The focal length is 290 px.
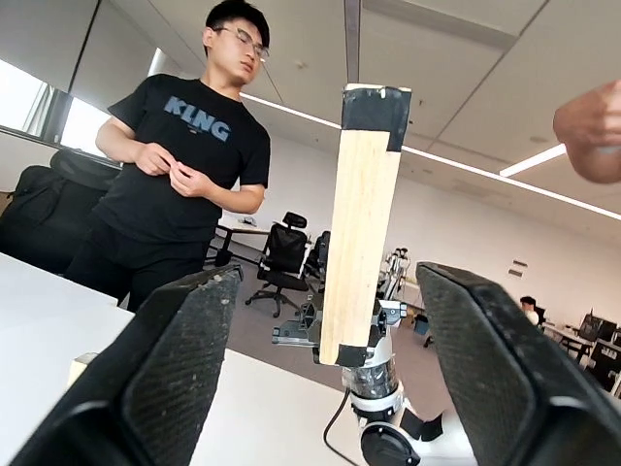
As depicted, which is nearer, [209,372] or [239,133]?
[209,372]

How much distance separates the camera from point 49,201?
1445mm

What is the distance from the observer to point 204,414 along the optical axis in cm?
7.4

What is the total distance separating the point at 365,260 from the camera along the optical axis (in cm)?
15.8

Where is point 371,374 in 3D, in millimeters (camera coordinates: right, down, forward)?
(63, 154, 373)

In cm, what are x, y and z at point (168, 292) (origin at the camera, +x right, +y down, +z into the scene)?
(-3.6, 0.9, 6.9)

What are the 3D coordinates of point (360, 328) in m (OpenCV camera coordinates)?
(0.023, 0.045, 0.173)

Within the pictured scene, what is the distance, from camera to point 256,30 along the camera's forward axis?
0.932 metres

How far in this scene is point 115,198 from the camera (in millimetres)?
922

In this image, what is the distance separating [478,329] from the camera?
0.063m

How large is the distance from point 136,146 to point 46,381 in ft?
2.178

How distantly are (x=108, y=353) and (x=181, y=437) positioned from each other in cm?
2.5

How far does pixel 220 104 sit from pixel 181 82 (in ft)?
0.434

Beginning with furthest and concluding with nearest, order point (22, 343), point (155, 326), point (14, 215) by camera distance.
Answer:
point (14, 215), point (22, 343), point (155, 326)

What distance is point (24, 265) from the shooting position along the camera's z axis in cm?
83.8

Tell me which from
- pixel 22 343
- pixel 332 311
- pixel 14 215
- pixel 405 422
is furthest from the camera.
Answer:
pixel 14 215

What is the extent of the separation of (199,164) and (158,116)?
0.586 ft

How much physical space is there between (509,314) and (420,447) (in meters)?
0.408

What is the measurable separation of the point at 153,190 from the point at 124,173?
0.114 meters

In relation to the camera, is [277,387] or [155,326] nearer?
[155,326]

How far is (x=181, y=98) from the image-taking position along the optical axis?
0.915 meters

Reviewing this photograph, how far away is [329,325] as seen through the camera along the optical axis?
0.576ft

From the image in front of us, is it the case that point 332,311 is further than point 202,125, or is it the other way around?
point 202,125
